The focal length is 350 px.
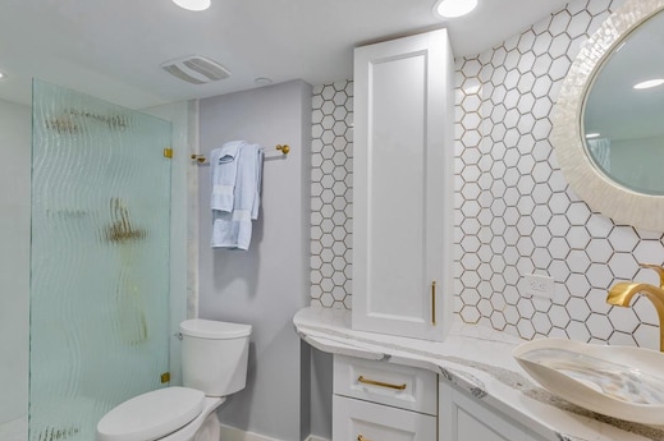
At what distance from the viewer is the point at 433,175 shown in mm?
1428

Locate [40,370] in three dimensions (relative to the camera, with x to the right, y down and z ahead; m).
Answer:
(-1.39, 0.71, 1.61)

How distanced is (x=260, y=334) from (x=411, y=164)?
131 cm

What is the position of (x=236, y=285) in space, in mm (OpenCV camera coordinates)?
(-592, 403, 2123)

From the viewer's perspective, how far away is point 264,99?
2064 mm

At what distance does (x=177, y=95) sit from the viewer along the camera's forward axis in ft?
7.27

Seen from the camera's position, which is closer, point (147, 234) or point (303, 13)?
point (303, 13)

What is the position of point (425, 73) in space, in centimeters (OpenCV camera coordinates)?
(39, -61, 145)

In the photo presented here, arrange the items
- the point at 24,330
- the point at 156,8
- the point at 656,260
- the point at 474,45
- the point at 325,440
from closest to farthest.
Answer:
the point at 656,260
the point at 156,8
the point at 474,45
the point at 325,440
the point at 24,330

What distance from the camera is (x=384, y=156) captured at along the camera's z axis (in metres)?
1.53

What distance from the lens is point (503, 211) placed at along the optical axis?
1547mm

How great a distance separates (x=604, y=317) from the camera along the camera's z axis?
1211mm

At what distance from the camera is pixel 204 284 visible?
2229 millimetres

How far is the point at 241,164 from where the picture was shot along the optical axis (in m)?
1.99

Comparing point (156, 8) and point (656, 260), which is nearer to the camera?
point (656, 260)

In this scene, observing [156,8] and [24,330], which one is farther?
[24,330]

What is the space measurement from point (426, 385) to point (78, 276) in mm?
1777

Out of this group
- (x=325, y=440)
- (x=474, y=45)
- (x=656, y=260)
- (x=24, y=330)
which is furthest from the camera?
(x=24, y=330)

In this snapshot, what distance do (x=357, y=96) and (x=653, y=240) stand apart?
3.86 feet

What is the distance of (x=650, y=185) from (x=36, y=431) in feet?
8.75

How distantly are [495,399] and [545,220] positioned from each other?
752mm

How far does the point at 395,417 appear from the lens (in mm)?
1319

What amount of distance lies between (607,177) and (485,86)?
2.27 feet
